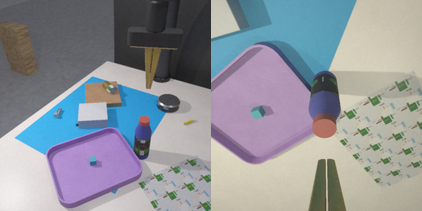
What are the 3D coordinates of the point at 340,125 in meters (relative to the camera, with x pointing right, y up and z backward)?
(0.056, -0.046, -0.390)

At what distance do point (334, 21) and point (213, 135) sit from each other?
1.139 ft

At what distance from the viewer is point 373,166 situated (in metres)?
0.45

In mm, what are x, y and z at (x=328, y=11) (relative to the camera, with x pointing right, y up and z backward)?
(19, 150, -275)

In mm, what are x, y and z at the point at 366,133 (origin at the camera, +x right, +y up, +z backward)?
(118, -66, -399)

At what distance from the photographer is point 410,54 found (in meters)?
0.30

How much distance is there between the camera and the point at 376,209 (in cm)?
56.0

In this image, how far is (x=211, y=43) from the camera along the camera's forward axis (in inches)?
12.26

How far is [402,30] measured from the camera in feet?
0.93

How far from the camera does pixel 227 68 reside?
30.8 cm

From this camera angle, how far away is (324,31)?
0.953ft

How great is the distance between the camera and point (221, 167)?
480mm

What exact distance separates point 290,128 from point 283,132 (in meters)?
0.02

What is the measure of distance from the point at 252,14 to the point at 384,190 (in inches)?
21.66

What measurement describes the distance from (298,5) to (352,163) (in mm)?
379

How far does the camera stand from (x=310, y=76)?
333 millimetres
